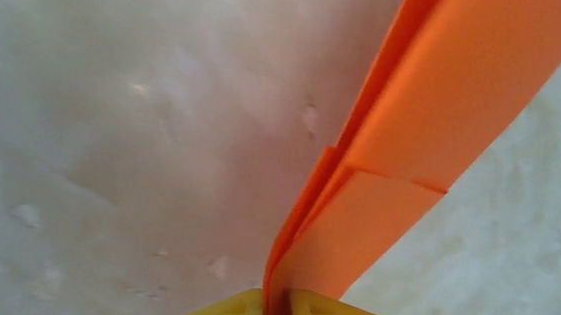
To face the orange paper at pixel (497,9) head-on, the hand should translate 6.8 cm right and 6.2 cm up.
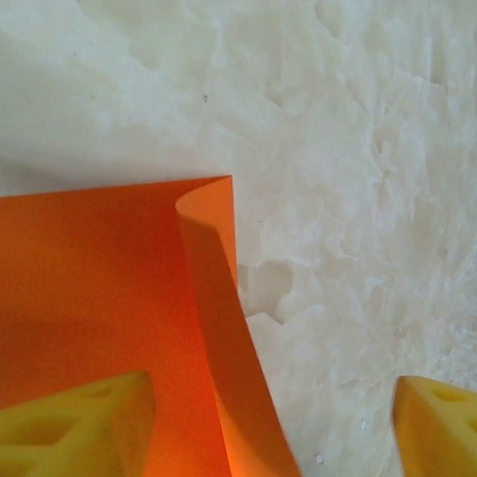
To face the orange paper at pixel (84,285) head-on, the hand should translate 5.2 cm left and 1.5 cm up.
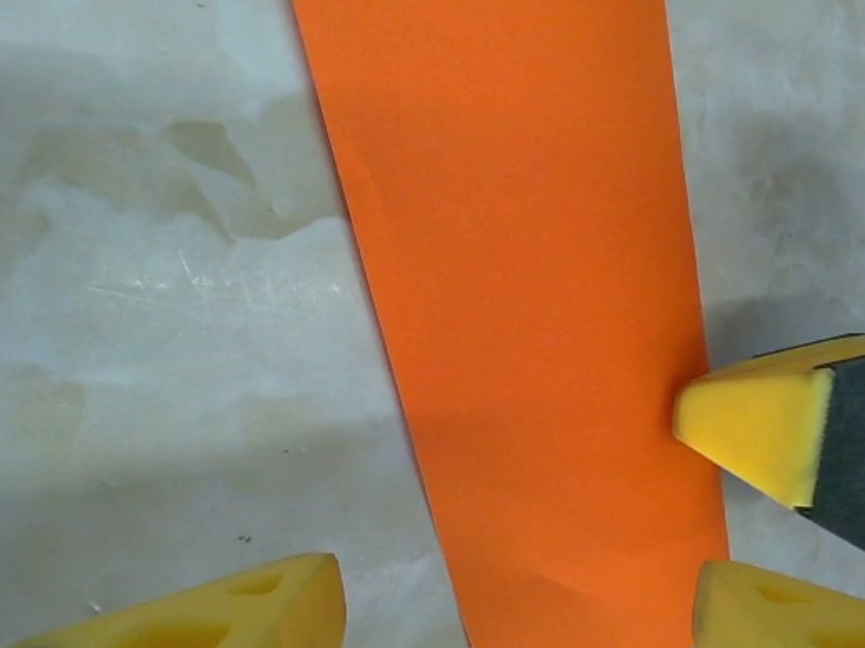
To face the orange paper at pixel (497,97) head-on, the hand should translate 0.5 cm left and 5.9 cm up.
